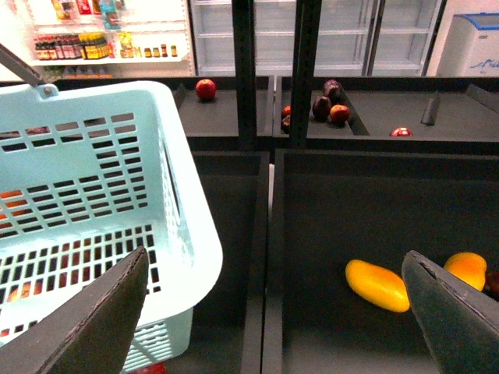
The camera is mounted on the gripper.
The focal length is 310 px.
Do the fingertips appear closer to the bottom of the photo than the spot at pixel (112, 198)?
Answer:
yes
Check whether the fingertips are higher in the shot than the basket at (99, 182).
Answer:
no
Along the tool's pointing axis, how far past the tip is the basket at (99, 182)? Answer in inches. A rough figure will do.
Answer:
11
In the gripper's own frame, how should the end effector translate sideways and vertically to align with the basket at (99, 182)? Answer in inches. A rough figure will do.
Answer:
8 to the left, 5 down
